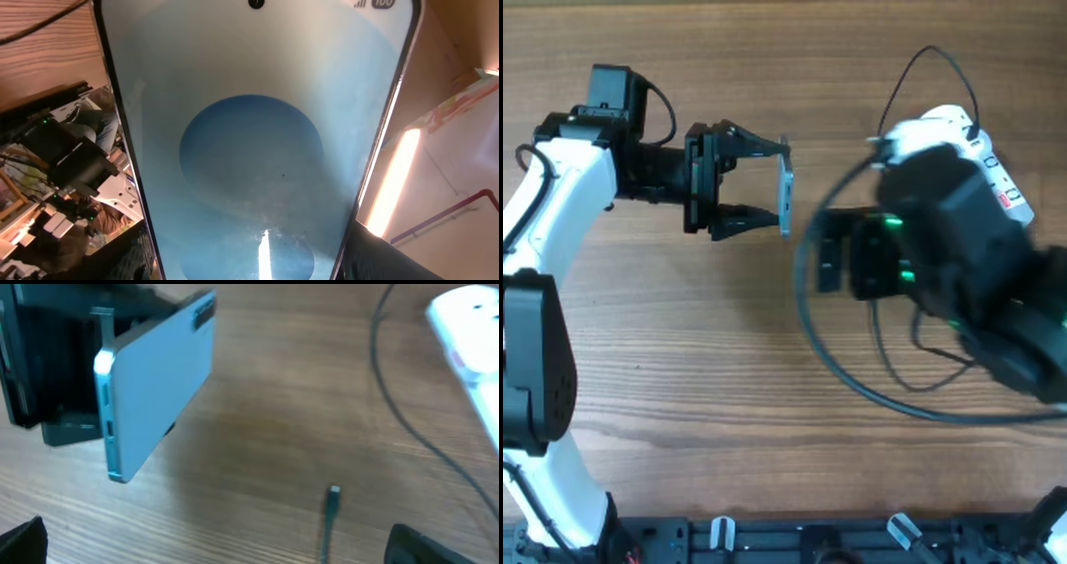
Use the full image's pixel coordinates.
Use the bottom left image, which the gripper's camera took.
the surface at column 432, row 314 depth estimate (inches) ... 16.3
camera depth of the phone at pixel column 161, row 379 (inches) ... 7.1
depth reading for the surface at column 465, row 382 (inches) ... 15.4
